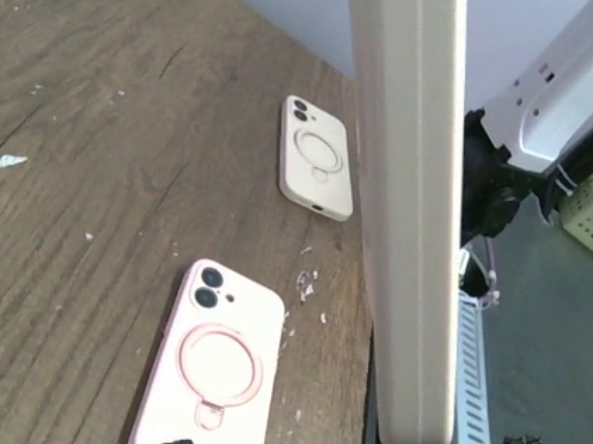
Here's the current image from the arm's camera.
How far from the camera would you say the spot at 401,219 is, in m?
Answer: 0.076 metres
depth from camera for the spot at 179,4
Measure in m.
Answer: 0.614 metres
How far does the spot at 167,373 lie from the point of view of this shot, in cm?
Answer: 32.3 centimetres
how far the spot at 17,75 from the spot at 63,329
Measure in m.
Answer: 0.210 metres
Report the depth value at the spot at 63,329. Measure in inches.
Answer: 12.6 inches
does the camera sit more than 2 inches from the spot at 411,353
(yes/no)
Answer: yes
